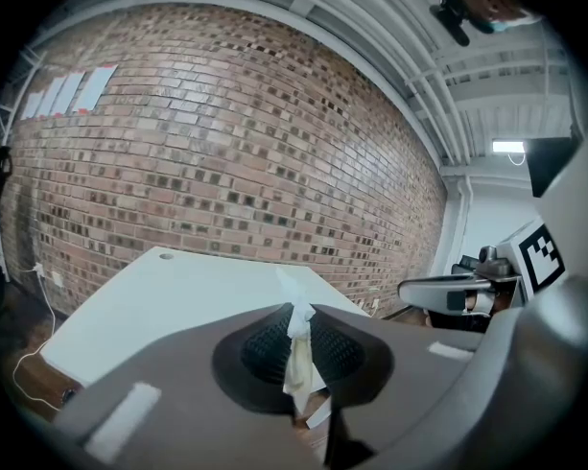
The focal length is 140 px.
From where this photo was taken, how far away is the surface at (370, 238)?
107.1 centimeters.
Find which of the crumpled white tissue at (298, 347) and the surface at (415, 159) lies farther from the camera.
The surface at (415, 159).
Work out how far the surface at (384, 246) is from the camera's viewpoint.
118.0 centimeters.
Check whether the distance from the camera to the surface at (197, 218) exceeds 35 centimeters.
Yep.
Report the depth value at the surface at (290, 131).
65.1 centimeters.
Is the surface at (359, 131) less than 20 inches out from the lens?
Nope.
